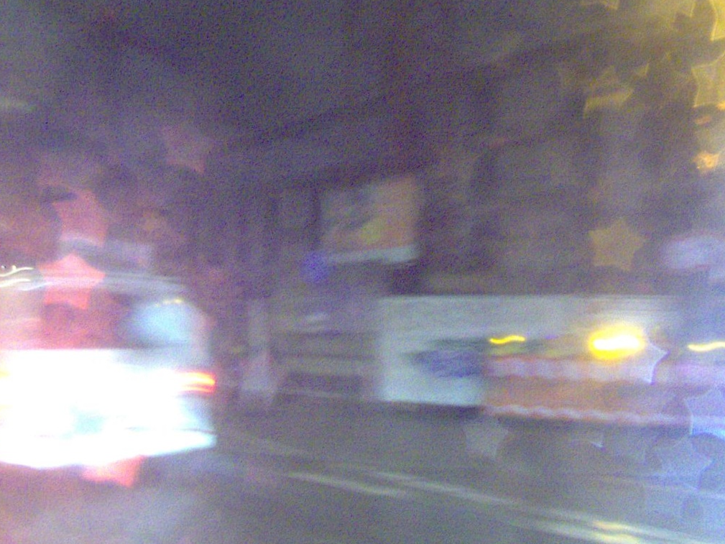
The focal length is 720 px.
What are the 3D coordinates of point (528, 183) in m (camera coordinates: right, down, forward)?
(5.03, -2.60, 21.55)

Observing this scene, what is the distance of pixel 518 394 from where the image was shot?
10935mm

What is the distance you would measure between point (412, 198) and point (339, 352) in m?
3.92

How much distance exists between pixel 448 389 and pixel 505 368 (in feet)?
3.96

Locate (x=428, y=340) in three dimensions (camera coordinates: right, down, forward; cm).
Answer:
(113, 114, 1205)

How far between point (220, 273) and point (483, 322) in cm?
2278

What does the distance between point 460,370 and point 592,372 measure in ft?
7.31

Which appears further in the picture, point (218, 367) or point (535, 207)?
point (535, 207)

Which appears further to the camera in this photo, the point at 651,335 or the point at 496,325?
the point at 496,325

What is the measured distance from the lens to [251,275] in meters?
31.2

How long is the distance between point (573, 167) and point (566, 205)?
3.69 feet

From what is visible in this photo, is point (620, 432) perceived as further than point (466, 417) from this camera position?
No

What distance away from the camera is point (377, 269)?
50.3 ft

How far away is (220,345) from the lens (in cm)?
681

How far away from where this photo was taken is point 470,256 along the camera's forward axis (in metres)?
21.5

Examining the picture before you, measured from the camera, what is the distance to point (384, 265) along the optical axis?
1529 cm

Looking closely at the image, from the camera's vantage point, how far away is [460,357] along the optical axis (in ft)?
38.4

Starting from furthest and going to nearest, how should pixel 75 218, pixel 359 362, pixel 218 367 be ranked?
pixel 75 218
pixel 359 362
pixel 218 367

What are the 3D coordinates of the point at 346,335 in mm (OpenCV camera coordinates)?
(-333, 1366, 15890)

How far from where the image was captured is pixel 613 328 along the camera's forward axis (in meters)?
10.6

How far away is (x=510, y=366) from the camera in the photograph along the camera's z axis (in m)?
11.0

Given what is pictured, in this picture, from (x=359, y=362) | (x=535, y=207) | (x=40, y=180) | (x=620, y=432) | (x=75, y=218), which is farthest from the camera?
(x=75, y=218)

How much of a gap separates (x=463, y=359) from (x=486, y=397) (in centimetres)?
77
